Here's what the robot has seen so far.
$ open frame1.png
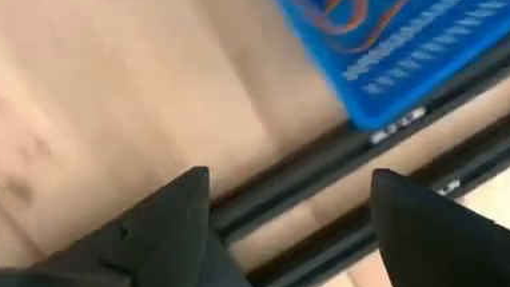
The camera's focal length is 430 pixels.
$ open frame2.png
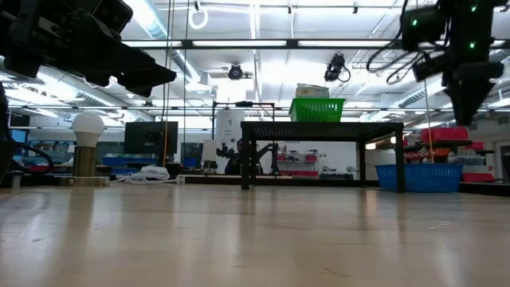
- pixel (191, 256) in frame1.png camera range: 8.9 cm
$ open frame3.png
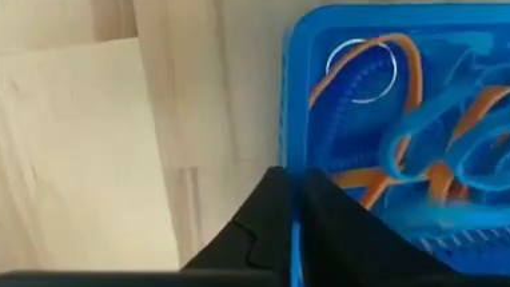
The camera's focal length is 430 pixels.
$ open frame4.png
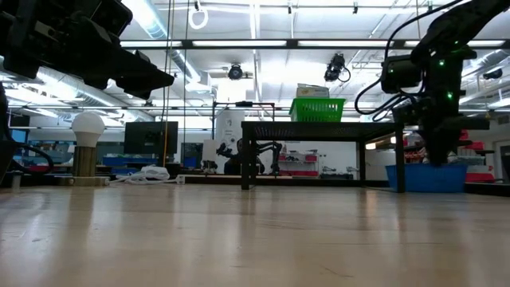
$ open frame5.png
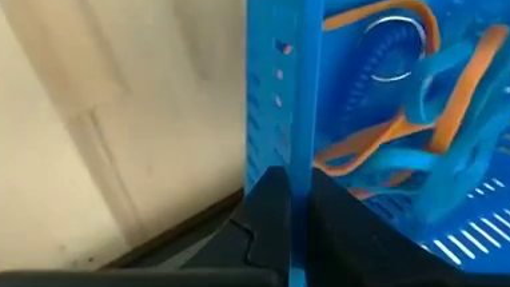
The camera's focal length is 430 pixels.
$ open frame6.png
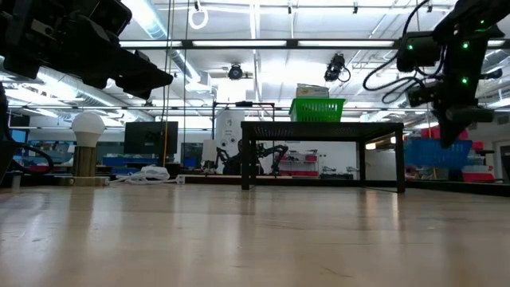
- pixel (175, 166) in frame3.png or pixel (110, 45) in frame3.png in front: Pixel (110, 45) in frame3.png
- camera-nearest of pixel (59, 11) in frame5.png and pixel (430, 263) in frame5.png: Pixel (430, 263) in frame5.png
